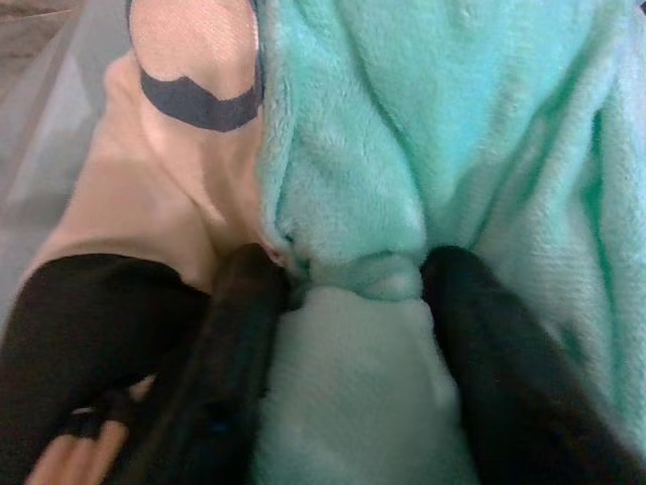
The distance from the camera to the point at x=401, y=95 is 71 millimeters.
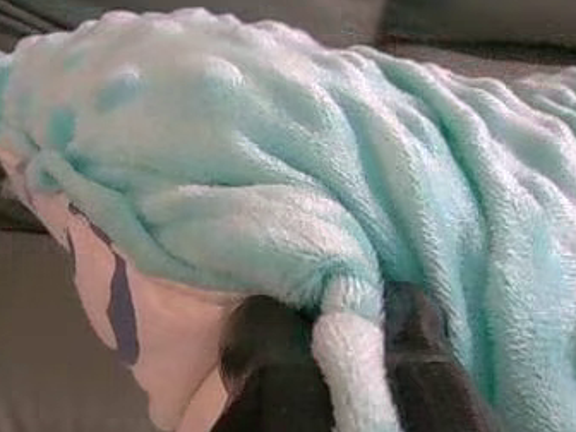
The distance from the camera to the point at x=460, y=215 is 111 millimeters.
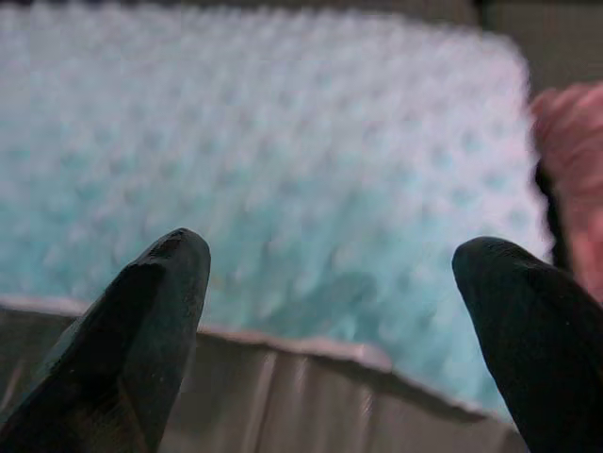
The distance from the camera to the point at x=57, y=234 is 178 millimeters.
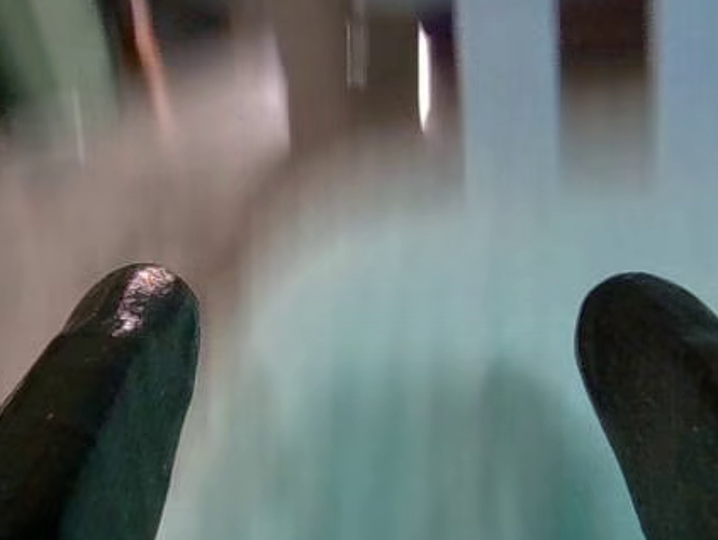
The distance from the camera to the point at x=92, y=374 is 72 millimeters.
